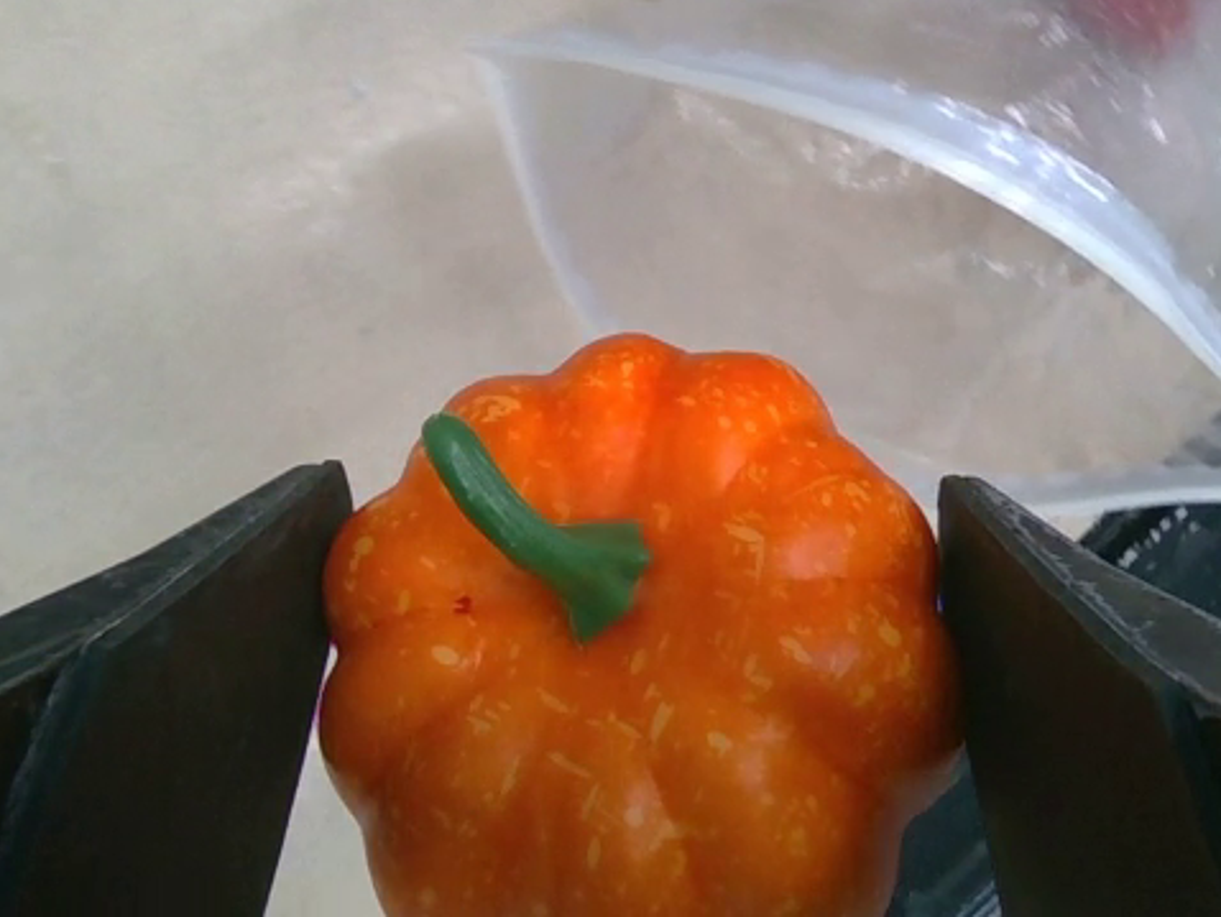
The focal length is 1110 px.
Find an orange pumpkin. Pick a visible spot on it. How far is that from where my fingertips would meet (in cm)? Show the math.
Where the fingertips would meet: pixel (643, 491), depth ≈ 14.8 cm
Orange pumpkin: pixel (634, 719), depth ≈ 12.0 cm
Forward = object depth - fingertip depth = 12.0 - 14.8 = -2.8 cm
Right of the fingertips ≈ 0.0 cm
Down from the fingertips ≈ 2.0 cm
Distance = sqrt(forward^2 + right^2 + down^2) = sqrt((-2.8)^2 + 0.0^2 + 2.0^2) = 3.4 cm
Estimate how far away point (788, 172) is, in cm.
32.8
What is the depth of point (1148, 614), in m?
0.10
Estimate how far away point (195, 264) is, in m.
0.27
